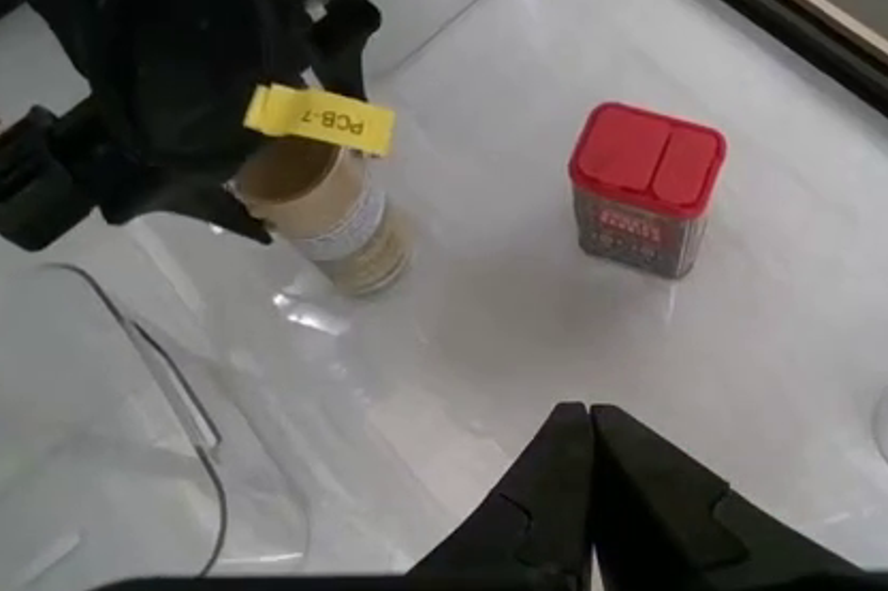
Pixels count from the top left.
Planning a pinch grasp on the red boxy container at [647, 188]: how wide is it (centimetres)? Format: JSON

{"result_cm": 6.5}

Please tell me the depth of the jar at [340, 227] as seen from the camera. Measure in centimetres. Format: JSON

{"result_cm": 33.1}

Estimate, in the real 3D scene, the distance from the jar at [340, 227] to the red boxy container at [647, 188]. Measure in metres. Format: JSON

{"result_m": 0.146}

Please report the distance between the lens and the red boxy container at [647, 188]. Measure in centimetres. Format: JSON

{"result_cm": 31.3}

